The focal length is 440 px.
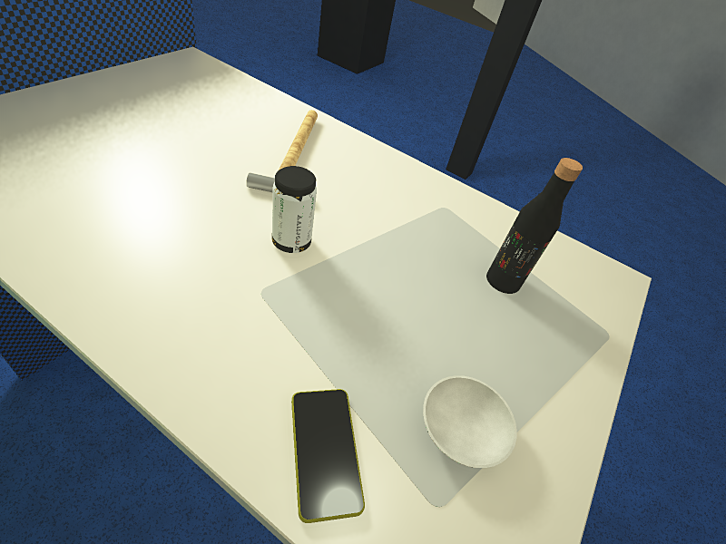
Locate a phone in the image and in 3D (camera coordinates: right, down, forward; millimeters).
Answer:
(326, 457), at (-41, 206, 486)

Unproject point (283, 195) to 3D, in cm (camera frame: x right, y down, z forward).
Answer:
(-11.4, -11.0, 62.7)

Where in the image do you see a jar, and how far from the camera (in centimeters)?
[293,208], 63.6 centimeters

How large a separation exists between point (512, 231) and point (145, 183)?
624mm

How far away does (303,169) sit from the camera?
65.1cm

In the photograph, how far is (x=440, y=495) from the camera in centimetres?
48.6

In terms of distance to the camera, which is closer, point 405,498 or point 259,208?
point 405,498

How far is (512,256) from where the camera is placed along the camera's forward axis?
67.5 cm

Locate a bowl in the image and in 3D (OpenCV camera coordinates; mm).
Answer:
(469, 422), at (134, 188, 549)

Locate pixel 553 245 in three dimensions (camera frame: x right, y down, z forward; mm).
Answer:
(364, -51, 838)

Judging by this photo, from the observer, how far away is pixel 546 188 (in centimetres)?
60.7

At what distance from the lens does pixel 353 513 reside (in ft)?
1.48

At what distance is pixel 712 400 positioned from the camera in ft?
5.45

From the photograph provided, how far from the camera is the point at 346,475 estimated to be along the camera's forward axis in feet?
1.56

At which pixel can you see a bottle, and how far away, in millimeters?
(533, 230), 631 millimeters

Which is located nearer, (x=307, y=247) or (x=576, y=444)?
(x=576, y=444)

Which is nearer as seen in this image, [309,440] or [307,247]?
[309,440]

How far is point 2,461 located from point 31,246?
0.86 meters

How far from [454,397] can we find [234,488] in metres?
0.28

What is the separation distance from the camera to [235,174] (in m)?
0.83

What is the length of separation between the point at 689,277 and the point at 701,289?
0.08 meters
